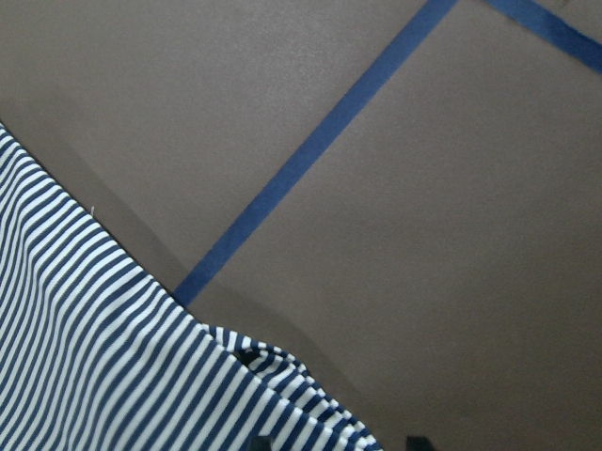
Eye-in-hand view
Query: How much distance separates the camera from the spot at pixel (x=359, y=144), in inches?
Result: Roughly 7 in
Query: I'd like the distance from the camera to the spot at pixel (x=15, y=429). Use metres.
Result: Roughly 0.20 m
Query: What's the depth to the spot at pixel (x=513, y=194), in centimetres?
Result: Roughly 16 cm
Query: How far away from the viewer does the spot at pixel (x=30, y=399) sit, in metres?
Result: Roughly 0.19 m
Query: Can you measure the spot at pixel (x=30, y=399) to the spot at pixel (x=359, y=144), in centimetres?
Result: Roughly 18 cm
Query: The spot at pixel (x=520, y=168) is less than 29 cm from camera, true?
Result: Yes
